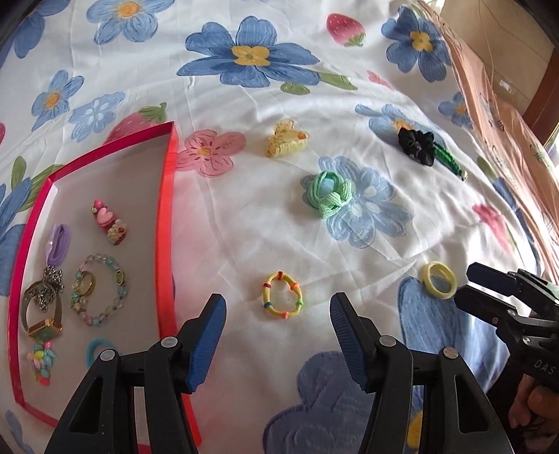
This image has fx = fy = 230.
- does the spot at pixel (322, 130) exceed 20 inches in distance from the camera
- Nope
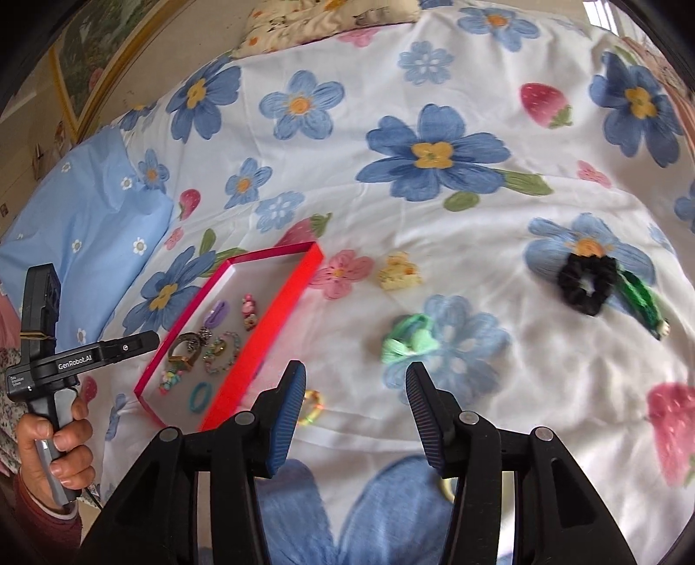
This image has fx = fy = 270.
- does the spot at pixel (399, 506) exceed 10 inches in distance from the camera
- Nope
